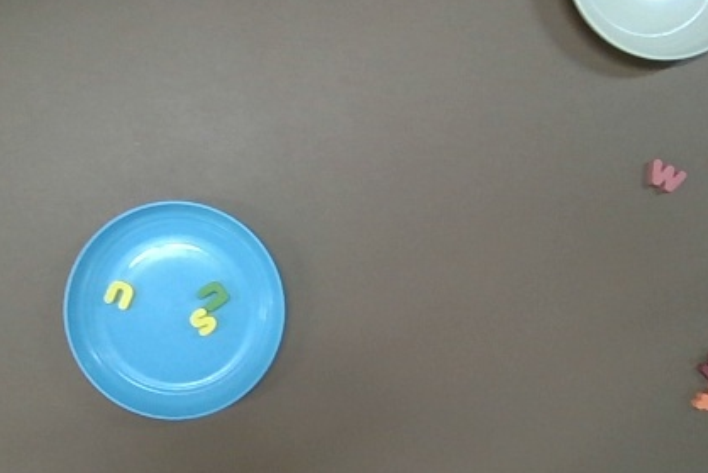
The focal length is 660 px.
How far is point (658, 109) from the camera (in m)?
0.636
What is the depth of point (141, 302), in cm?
60.5
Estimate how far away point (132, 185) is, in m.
0.608
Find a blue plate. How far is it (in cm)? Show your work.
Location: (173, 351)
Edges: (65, 310), (285, 310)
Apparent span = 285 − 65 = 220 px
Real span ≈ 19.7 cm
Depth = focal length × real span / apparent span = 660 × 19.7 / 220 = 59.1 cm
